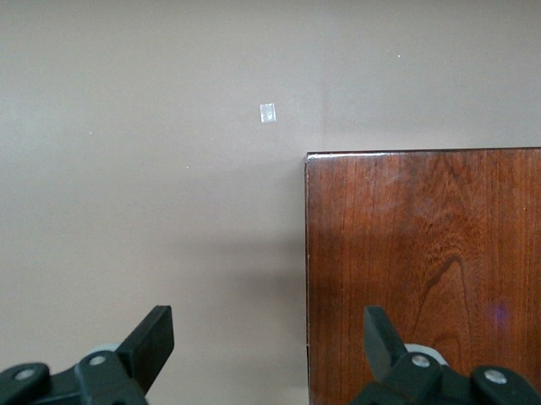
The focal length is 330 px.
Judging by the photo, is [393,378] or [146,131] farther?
[146,131]

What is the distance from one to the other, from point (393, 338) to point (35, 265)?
0.701m

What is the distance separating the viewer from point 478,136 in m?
0.529

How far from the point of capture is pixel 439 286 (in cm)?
35.4

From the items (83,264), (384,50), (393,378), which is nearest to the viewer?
(393,378)

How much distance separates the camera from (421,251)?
35.0 cm

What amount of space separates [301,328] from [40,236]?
0.512m

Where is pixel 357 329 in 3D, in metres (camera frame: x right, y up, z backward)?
(0.095, -0.138, -0.365)

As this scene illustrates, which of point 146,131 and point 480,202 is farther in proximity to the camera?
point 146,131

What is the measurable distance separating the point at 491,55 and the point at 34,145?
0.790 meters

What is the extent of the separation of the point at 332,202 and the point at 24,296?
63.3cm

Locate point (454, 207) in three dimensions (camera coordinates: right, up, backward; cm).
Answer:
(19.1, -0.2, -34.3)

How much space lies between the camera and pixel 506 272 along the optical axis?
0.348 meters

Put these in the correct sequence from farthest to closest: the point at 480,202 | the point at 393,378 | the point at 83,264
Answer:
the point at 83,264, the point at 480,202, the point at 393,378

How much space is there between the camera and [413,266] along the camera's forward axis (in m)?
0.353

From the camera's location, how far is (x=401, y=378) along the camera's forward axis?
0.096 m

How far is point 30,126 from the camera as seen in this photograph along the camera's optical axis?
1.906ft

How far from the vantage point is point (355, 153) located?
343 millimetres

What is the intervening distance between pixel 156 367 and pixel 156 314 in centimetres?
2.2

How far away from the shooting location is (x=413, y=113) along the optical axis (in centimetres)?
53.3

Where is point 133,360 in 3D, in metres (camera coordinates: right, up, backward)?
(-0.051, -0.056, -0.118)

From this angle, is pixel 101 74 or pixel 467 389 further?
pixel 101 74

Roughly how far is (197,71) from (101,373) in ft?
1.744
